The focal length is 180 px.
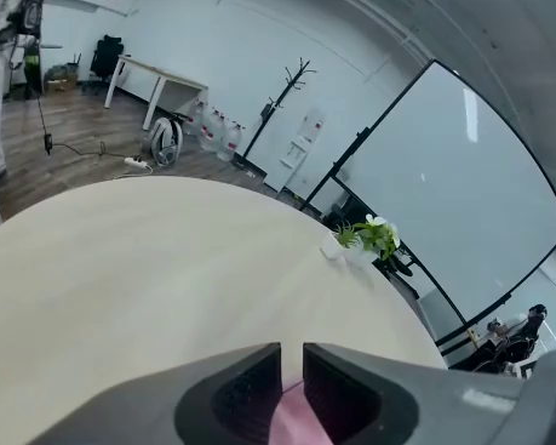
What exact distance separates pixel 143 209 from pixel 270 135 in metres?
2.68

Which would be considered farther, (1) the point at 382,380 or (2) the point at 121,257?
(2) the point at 121,257

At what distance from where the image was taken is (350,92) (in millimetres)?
2202

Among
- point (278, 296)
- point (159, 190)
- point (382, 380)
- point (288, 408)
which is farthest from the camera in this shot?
point (159, 190)

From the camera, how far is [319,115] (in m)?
2.38

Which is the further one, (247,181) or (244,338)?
(247,181)

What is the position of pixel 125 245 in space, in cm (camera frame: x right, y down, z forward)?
(-15.9, 1.8, 16.1)

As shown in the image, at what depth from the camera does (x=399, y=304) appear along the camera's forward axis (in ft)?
1.50

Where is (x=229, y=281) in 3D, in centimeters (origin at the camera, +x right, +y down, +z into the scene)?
(-5.8, 6.9, 20.4)

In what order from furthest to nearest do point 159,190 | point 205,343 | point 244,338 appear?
point 159,190 > point 244,338 > point 205,343

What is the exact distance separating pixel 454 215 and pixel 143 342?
1.14m

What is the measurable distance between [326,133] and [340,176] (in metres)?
1.81

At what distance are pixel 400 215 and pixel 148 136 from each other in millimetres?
2149

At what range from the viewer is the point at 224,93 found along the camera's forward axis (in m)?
2.46

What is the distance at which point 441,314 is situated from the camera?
2444 mm

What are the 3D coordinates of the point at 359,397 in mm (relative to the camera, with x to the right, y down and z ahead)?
(34, 73, 52)

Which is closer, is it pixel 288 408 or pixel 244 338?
pixel 288 408

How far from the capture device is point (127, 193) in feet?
0.70

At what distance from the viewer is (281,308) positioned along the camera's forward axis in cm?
21.4

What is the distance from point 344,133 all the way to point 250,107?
53.78 inches

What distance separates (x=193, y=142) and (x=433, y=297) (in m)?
5.20

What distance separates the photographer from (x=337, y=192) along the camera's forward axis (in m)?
2.71

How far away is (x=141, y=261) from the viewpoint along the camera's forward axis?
6.28 inches
